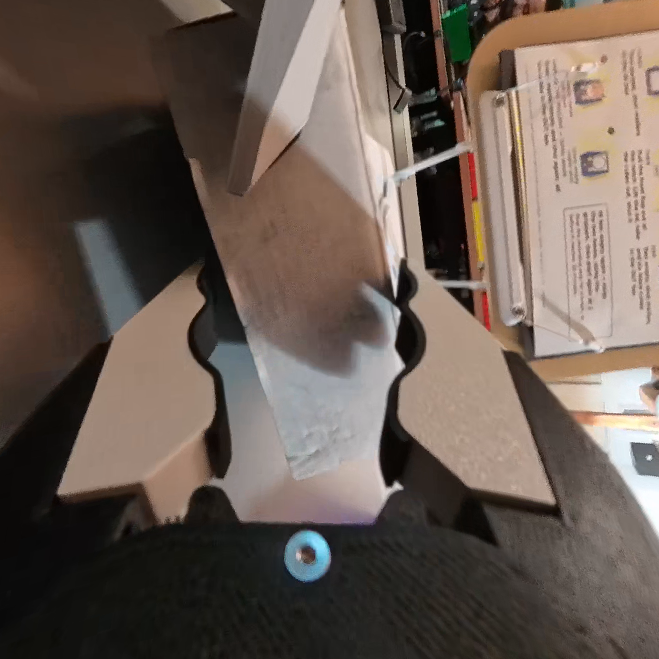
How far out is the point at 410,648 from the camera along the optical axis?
4.7 cm

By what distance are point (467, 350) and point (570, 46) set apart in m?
0.396

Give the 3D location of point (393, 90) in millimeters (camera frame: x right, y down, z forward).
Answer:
(103, -394, 595)

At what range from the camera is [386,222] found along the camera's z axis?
0.464 m

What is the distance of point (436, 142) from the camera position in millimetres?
1935

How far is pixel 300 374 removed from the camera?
129 mm

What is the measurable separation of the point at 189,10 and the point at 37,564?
0.226 meters

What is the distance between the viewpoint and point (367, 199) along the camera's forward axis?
114 mm

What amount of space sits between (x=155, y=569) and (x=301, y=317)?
3.16 inches

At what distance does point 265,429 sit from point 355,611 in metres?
0.182

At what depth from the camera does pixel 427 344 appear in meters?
0.094

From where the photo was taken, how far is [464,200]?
1691 mm

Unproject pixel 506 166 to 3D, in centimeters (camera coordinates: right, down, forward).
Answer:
(15.6, -14.7, 33.5)

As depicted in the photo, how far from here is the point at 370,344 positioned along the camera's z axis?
0.422 feet

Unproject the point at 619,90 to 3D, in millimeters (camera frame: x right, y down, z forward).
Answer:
(261, -219, 340)

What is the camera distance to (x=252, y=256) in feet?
0.372
